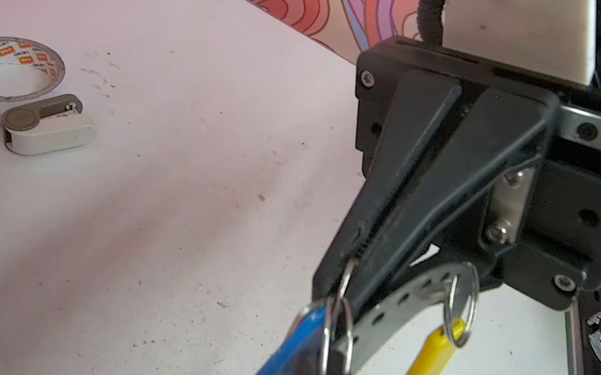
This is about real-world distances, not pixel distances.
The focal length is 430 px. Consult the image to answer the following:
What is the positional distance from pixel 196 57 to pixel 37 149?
0.744 ft

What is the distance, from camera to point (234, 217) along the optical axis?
1.321 ft

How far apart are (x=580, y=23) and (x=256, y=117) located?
0.405 m

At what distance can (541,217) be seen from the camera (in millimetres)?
148

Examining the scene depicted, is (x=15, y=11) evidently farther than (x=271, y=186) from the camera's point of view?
Yes

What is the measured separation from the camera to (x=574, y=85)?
0.130 meters

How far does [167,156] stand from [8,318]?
17.4 centimetres

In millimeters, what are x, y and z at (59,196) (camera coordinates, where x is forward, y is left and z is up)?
(361, 192, -4)

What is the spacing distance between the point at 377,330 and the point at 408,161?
4.4 cm

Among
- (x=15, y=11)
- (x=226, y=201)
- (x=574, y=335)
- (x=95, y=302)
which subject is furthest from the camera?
(x=15, y=11)

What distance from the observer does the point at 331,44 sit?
2.406ft

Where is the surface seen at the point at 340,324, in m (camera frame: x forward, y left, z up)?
(0.109, -0.010, -0.030)

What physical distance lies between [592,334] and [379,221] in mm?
418

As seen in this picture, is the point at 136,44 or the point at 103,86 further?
the point at 136,44

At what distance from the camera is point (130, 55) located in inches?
19.61

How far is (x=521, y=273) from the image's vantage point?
0.504ft

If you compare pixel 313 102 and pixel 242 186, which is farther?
pixel 313 102

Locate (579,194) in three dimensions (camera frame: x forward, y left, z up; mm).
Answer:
(138, -91, -2)

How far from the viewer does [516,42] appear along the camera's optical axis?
0.134 metres

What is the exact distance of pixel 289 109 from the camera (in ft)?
1.734

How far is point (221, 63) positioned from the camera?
0.544 metres

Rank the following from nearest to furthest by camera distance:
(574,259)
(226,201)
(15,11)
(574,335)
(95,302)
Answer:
(574,259), (95,302), (226,201), (574,335), (15,11)

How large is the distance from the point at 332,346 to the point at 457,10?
0.106 m
